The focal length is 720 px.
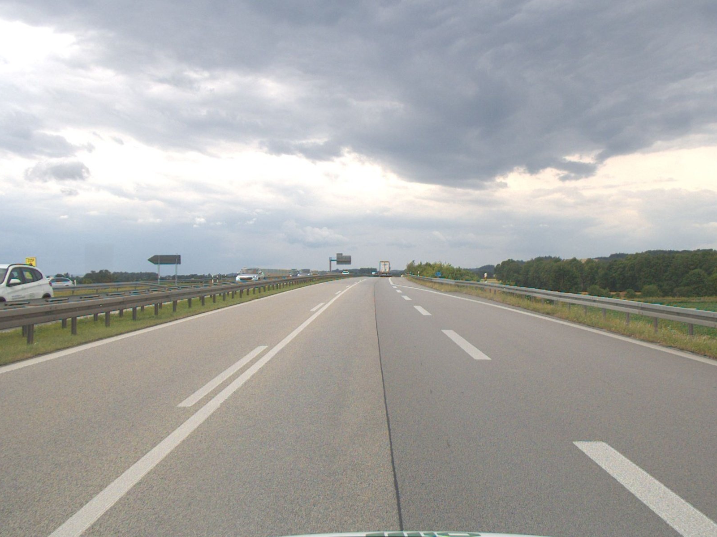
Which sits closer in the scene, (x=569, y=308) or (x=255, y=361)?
(x=255, y=361)

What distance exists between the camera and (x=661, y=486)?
509cm

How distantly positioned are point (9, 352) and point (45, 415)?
528 cm

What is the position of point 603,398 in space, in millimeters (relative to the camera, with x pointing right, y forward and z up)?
(2932, 8577, -1483)

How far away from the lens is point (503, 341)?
15.3 metres

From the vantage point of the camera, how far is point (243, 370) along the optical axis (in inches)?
427

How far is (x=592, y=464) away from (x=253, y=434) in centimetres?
300

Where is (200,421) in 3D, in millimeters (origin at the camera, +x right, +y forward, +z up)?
(-1569, 7250, -1452)

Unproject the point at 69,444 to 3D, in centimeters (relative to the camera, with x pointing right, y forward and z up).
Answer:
(-249, 633, -144)

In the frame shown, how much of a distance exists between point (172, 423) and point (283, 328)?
1125 cm

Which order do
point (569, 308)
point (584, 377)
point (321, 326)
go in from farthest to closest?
point (569, 308) > point (321, 326) > point (584, 377)

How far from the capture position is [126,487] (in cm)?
506

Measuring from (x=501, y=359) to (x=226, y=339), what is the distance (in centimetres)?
599

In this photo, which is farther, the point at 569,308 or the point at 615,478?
the point at 569,308

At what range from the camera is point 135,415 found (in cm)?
751

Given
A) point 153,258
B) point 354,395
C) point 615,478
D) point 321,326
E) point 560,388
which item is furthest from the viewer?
point 153,258

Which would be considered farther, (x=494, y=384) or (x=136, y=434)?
(x=494, y=384)

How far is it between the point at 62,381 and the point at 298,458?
16.8ft

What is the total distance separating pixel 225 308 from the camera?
26.7 meters

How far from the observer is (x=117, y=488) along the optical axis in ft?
16.5

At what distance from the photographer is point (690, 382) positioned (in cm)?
985

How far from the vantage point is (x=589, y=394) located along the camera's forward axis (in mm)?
8944

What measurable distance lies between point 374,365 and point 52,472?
6502mm
